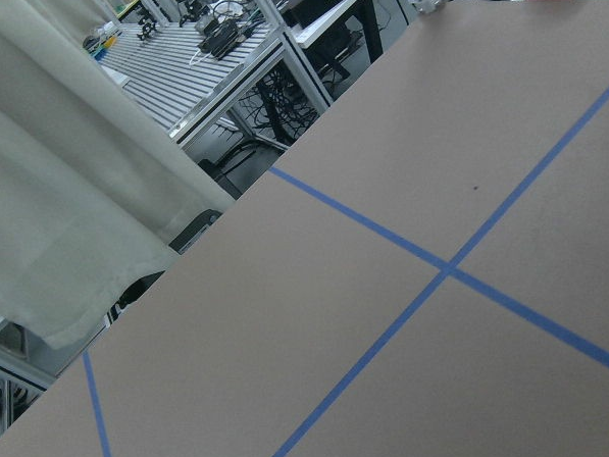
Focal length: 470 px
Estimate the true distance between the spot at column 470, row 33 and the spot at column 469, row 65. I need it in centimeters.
That's roughly 8 centimeters.
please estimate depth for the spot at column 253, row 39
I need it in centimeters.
Close to 135 centimeters.
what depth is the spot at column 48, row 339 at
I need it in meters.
Maybe 1.25 meters.
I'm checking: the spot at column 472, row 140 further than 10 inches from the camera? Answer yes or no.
yes
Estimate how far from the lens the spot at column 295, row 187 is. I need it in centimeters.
The depth is 69 centimeters.
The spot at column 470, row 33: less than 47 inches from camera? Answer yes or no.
yes
